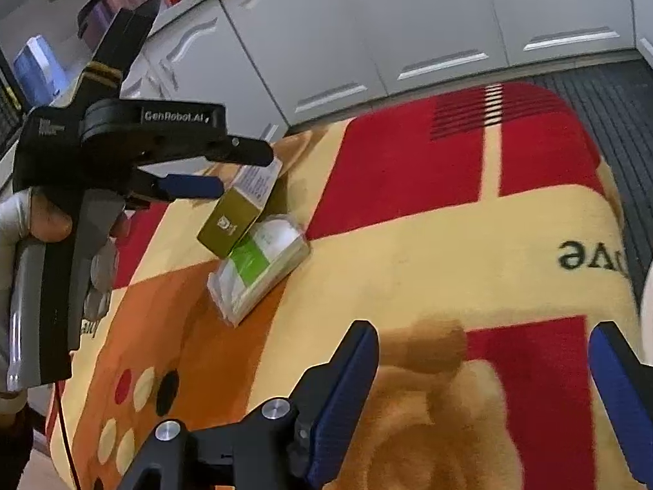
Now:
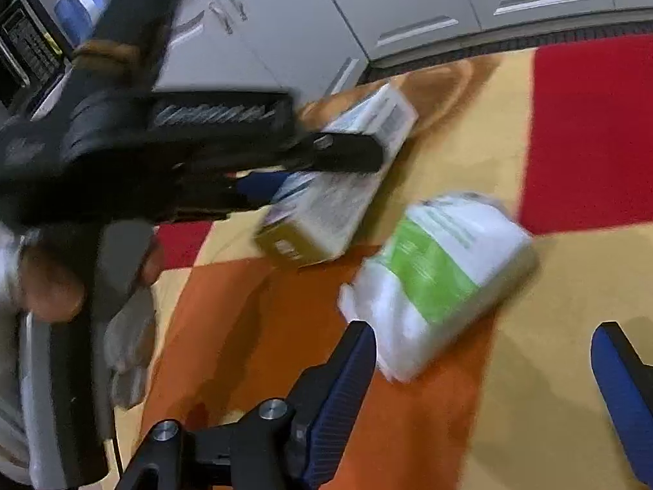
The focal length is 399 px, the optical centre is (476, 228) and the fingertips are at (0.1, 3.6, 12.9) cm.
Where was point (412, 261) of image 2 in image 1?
[243, 253]
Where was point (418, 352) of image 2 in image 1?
[238, 304]
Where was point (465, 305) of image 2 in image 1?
[263, 276]
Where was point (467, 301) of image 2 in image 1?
[264, 273]
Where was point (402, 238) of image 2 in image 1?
[240, 241]
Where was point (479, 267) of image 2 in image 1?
[271, 253]
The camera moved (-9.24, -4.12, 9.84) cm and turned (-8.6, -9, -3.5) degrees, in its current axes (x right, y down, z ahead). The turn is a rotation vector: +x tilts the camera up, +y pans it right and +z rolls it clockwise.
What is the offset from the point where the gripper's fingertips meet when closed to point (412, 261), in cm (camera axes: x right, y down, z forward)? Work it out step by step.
Same point in image 1: (243, 253)
Lens distortion: too large to triangulate
Estimated depth: about 15.3 cm
Right of the camera = (x - centre x) * depth / focal length = (412 - 476) * 15.3 / 399 = -2.5 cm
Down from the camera = (y - centre y) * depth / focal length = (261 - 228) * 15.3 / 399 = 1.3 cm
Offset = (right, down, depth) - fingertips = (-2.5, 1.3, 15.3) - (0.1, 3.6, 12.9) = (-2.6, -2.3, 2.4) cm
Between the fingers? no
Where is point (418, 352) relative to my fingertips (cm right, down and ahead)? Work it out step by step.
Same point in image 1: (238, 304)
Lens distortion: large, but it mostly cancels out here
Without the rotation = (238, 304) rotated by (8.6, 9, 3.5) degrees = (317, 228)
Parallax in y = 228 - 352 = -124 px
Pixels from centre = 228 - 228 = 0 px
Depth = (focal length * move down - pixels from centre * move ahead) / parallax = (399 * (-4.12) - 0 * 9.84) / (-124) = (-1643.88 - 0) / (-124) = -1643.88 / (-124) = 13.3 cm
Right of the camera: about -2.0 cm
Down from the camera: about 4.3 cm
Offset = (right, down, depth) - fingertips = (-2.0, 4.3, 13.3) - (0.1, 3.6, 12.9) = (-2.1, 0.7, 0.4) cm
Between the fingers? maybe
